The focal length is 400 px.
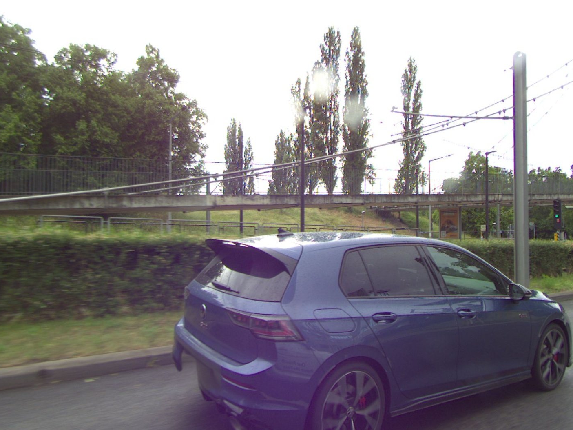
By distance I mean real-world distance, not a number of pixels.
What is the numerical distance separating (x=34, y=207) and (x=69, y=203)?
4.59ft

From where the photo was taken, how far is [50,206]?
12331mm

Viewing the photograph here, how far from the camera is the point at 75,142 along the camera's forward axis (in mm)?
30667

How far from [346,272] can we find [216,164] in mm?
12720

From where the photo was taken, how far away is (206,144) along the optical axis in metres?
41.6

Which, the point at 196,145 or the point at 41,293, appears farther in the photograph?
the point at 196,145

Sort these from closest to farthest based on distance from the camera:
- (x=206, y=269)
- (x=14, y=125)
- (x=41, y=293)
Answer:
1. (x=206, y=269)
2. (x=41, y=293)
3. (x=14, y=125)

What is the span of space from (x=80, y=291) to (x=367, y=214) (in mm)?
60055

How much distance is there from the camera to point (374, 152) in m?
61.4

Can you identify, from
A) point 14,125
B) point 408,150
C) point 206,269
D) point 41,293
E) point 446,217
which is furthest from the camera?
point 408,150

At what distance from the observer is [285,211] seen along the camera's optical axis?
55724mm

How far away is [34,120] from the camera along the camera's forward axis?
29.9m

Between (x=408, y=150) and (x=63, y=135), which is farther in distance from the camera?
(x=408, y=150)

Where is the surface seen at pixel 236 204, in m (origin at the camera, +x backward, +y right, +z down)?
(-17.36, -2.22, -0.43)

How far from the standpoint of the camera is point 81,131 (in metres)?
30.9

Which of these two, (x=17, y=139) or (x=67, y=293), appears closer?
(x=67, y=293)

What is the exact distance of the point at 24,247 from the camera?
5303 millimetres

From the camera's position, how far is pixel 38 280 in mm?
5435

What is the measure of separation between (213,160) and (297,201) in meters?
4.49

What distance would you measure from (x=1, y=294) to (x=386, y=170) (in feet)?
57.9

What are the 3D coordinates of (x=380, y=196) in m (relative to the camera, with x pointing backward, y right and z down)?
(-19.74, 4.46, -0.86)

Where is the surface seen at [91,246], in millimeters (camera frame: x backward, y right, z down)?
(-6004, -3015, 461)

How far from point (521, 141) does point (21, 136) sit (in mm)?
35205
